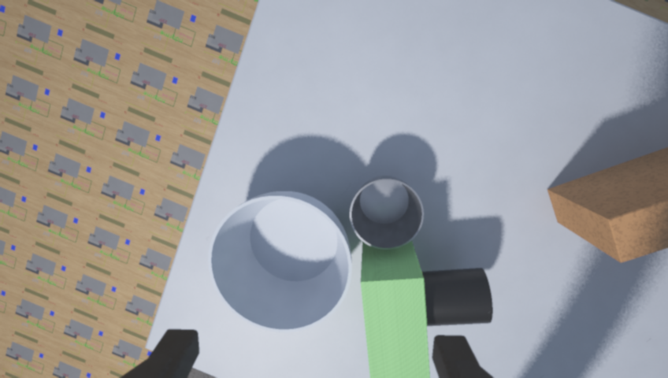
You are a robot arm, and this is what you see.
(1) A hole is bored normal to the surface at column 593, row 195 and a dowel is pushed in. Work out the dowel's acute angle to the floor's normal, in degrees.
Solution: 90°
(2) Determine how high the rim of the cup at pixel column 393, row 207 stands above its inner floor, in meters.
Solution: 0.05 meters
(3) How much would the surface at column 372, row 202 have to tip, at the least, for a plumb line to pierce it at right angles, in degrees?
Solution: 0°
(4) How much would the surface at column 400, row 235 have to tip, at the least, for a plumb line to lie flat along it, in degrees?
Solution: 7°
